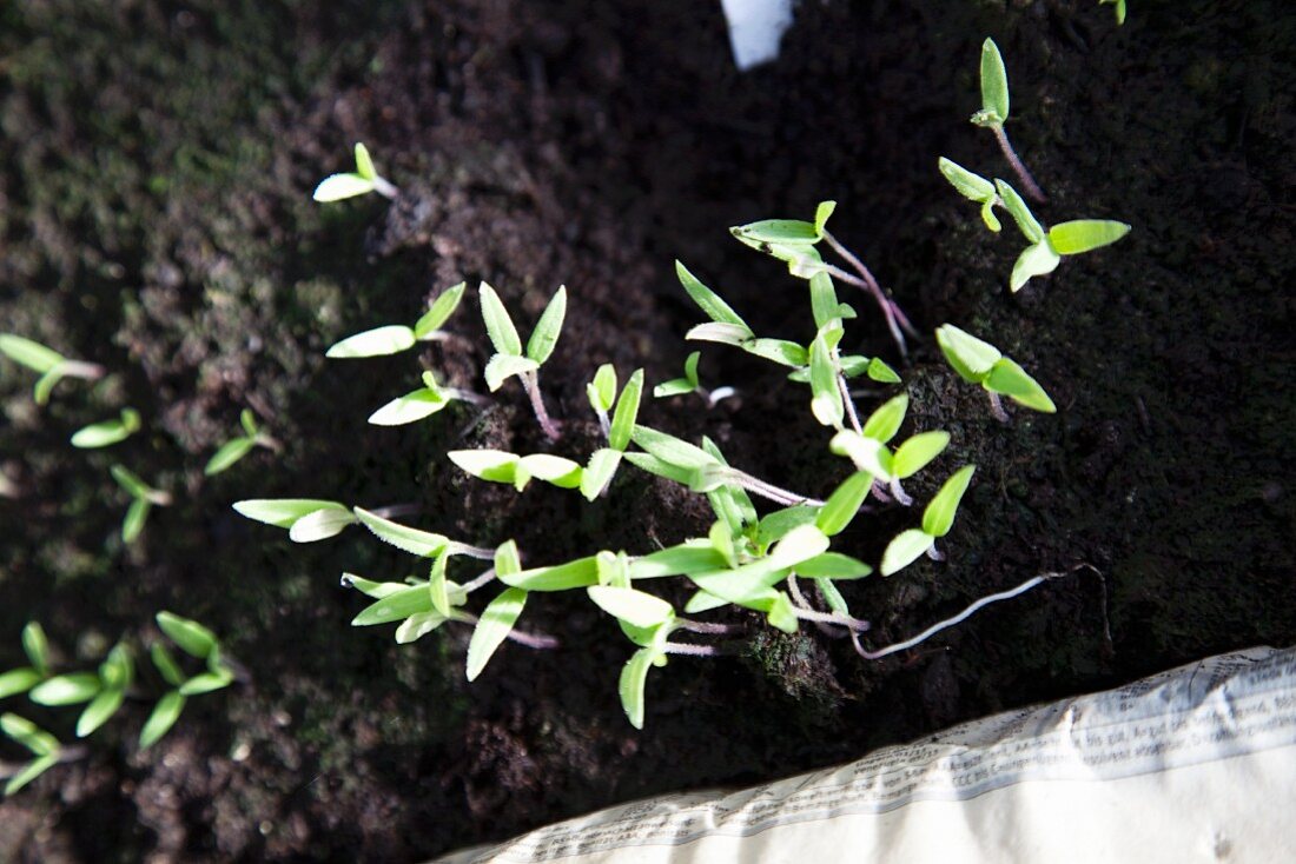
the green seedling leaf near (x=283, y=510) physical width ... 5 millimeters
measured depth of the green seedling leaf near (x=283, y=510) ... 201 millimeters
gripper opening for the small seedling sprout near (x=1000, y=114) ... 6 millimeters
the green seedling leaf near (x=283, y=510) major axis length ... 20 millimeters
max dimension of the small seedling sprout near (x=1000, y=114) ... 26 millimeters
